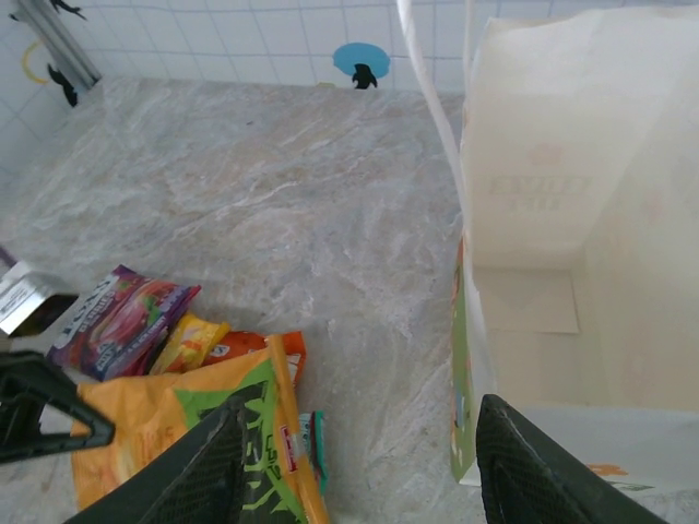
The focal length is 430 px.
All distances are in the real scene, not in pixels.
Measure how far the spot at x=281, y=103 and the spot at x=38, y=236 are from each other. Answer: The vector from the spot at x=281, y=103 to the spot at x=38, y=236 has a length of 0.400 m.
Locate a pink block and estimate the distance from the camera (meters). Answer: I can't see the pink block here.
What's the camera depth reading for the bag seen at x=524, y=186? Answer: The distance between the lens and the bag seen at x=524, y=186 is 0.344 m.
